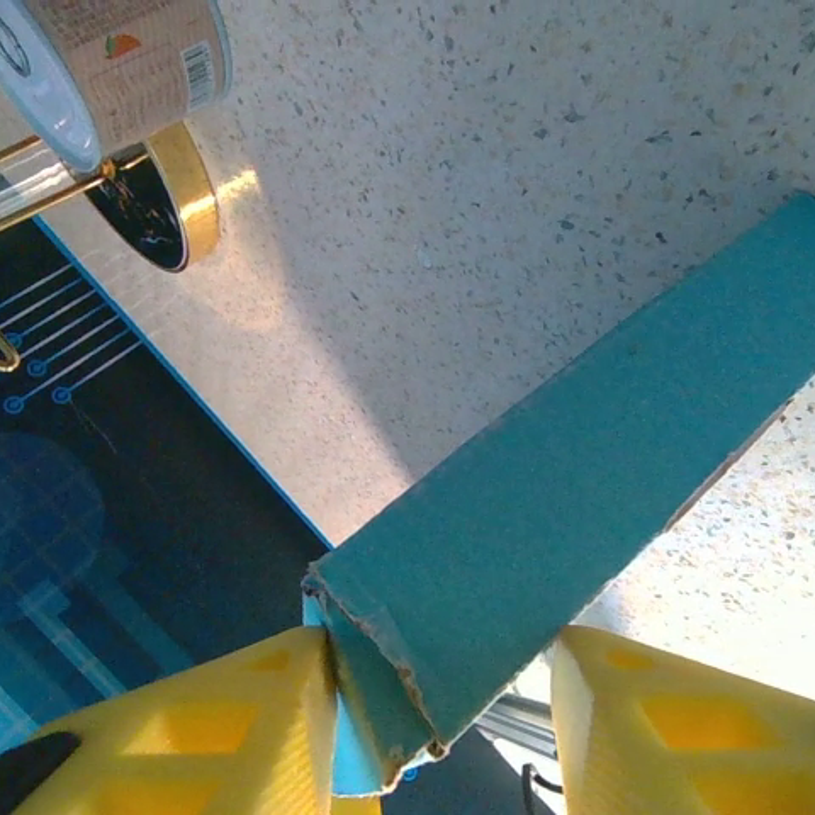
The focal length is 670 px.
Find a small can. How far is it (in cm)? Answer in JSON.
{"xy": [101, 72], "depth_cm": 21.9}
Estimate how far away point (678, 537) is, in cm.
25.0
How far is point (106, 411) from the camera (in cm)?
69.3
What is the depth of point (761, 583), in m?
0.233
